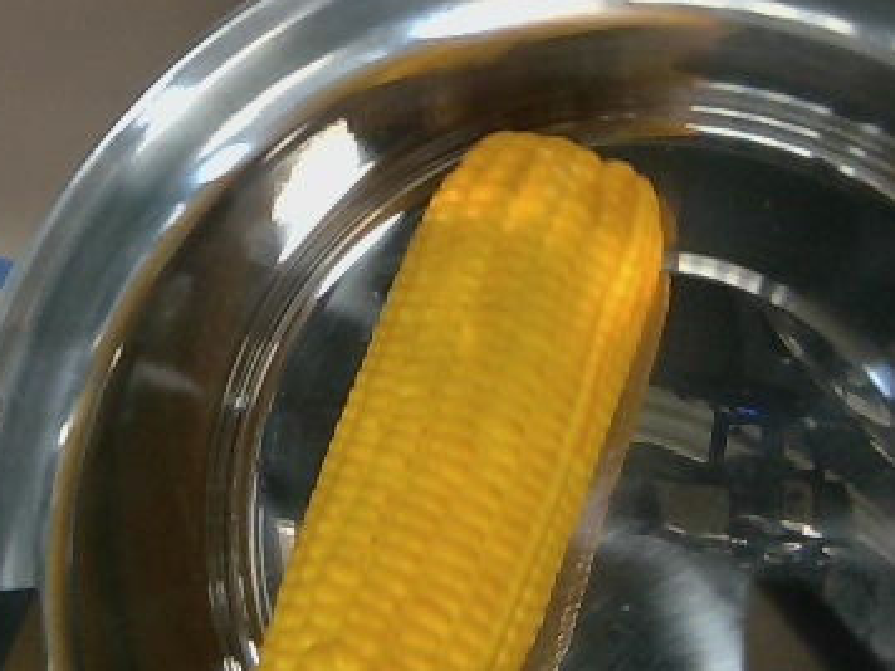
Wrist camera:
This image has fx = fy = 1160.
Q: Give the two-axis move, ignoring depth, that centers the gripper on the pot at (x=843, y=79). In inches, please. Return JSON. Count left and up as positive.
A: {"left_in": -3.3, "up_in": 2.9}
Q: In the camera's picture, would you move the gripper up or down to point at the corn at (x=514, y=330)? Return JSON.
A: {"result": "up"}
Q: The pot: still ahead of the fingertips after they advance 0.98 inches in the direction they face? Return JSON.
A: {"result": true}
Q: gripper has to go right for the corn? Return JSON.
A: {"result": true}
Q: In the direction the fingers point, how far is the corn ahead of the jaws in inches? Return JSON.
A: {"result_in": 2.7}
